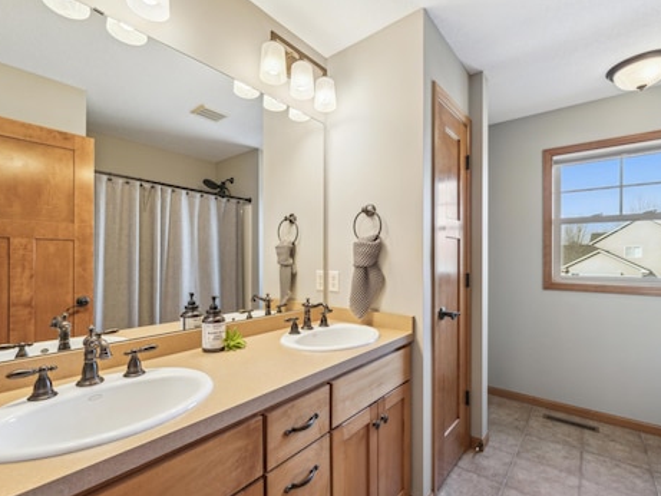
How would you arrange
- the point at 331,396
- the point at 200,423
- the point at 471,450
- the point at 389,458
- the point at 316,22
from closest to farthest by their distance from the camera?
1. the point at 200,423
2. the point at 331,396
3. the point at 389,458
4. the point at 316,22
5. the point at 471,450

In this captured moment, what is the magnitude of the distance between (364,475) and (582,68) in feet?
8.63

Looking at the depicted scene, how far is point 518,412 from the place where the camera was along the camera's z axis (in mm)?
2563

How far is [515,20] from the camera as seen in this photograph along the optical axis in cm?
169

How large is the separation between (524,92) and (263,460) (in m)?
2.76

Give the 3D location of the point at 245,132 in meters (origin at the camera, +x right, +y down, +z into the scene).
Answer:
(-0.42, -0.57, 1.70)

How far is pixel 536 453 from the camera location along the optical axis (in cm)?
203

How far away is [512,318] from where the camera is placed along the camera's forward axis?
277 centimetres

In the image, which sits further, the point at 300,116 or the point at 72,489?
the point at 300,116

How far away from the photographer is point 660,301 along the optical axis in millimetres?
2168

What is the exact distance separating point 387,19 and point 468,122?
2.72 feet

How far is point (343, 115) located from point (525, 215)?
182cm

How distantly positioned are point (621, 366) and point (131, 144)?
3.27m

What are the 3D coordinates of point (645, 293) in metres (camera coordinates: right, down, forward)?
(2.22, 0.32, 2.22)

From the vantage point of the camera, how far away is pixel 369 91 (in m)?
1.82

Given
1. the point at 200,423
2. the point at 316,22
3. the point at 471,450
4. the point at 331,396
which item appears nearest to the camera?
the point at 200,423

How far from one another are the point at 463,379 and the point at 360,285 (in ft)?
3.33

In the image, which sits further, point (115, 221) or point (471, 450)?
point (471, 450)

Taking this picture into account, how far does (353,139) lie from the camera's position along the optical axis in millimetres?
1862

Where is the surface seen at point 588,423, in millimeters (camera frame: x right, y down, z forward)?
(1917, 1305, 2342)

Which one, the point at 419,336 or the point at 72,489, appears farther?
the point at 419,336

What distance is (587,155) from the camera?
253 cm

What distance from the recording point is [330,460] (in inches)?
45.6
